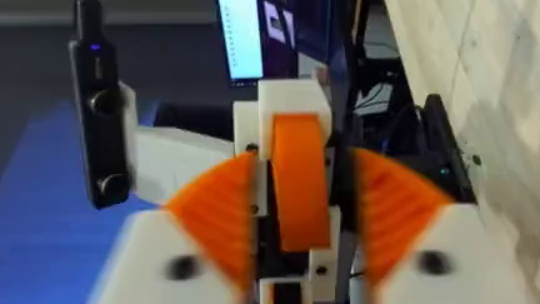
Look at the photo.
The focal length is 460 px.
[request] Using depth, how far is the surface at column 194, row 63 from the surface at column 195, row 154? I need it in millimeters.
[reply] The 3D distance between the surface at column 194, row 63 and the surface at column 195, row 154 comes to 2459 millimeters.
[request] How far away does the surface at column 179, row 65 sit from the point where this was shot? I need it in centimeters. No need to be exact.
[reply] From where the picture was taken, the surface at column 179, row 65 is about 267 centimeters away.
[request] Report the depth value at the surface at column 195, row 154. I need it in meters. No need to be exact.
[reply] Seen from the camera, the surface at column 195, row 154 lies at a depth of 0.31 meters.
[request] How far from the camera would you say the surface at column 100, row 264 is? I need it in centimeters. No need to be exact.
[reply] The depth of the surface at column 100, row 264 is 197 centimeters.
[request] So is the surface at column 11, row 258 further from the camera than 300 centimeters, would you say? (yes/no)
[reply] No.
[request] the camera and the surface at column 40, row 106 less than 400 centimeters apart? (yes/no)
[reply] Yes.
